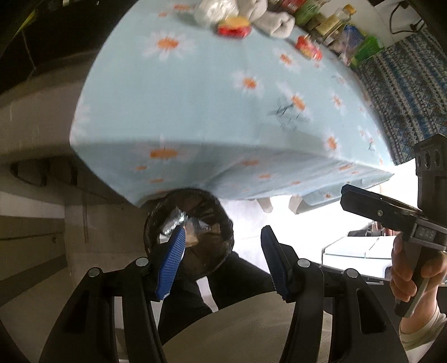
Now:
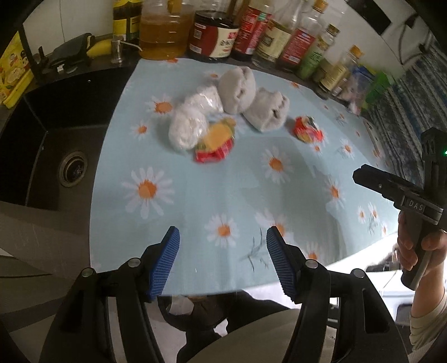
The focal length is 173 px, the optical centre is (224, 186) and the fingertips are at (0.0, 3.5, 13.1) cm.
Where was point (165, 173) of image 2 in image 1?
[187, 36]
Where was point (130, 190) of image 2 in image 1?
[149, 43]
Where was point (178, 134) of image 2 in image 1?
[208, 6]
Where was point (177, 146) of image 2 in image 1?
[202, 18]
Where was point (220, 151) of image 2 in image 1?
[240, 31]
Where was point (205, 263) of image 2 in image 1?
[232, 108]
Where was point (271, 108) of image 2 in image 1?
[280, 20]
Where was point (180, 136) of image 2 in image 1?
[209, 8]
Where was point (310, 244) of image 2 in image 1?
[327, 127]
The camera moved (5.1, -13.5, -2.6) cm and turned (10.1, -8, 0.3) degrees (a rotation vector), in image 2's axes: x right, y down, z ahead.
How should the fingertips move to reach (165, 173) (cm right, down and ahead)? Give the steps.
Match in image 1: (187, 36)
Lens distortion: too large to triangulate
Depth by eye: about 20.6 cm
Right of the camera: about -7.3 cm
Down from the camera: about -1.6 cm
Offset = (right, down, depth) - fingertips = (-7.3, -1.6, 20.6) - (0.0, 3.5, 13.1) = (-7.3, -5.1, 7.5) cm
Would closing now pinch that exact spot? no
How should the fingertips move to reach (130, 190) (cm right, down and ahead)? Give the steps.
Match in image 1: (149, 43)
Lens distortion: too large to triangulate
Depth by eye: about 18.6 cm
Right of the camera: about -11.2 cm
Down from the camera: about 0.5 cm
Offset = (right, down, depth) - fingertips = (-11.2, 0.5, 18.6) - (0.0, 3.5, 13.1) = (-11.2, -3.0, 5.5) cm
Would closing now pinch that exact spot? no
